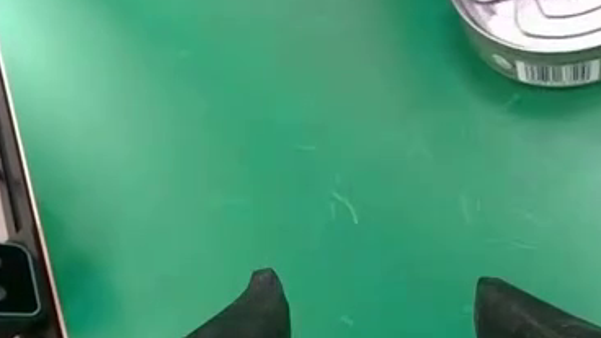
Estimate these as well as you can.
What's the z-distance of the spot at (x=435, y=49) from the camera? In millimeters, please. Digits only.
230

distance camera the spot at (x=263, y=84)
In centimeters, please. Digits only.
26.6

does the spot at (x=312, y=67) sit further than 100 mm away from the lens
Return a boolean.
True

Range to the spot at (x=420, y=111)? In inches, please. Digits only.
8.8

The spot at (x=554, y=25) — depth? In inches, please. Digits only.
7.1

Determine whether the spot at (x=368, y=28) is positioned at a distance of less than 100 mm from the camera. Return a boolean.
False

